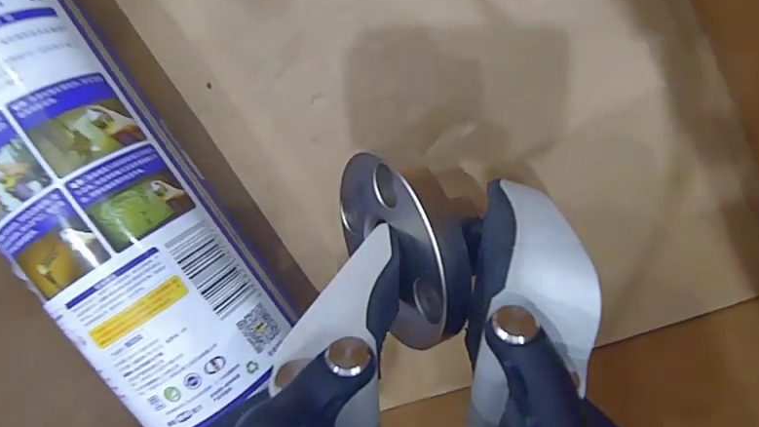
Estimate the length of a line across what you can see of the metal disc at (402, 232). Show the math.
Actual size ≈ 5.7 cm
Endpoints: (360, 153), (456, 332)
Size in pixels = sqrt((456 - 360)^2 + (332 - 153)^2) = 203 px
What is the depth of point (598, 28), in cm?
13.6
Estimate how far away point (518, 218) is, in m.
0.102
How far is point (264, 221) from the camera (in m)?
0.187
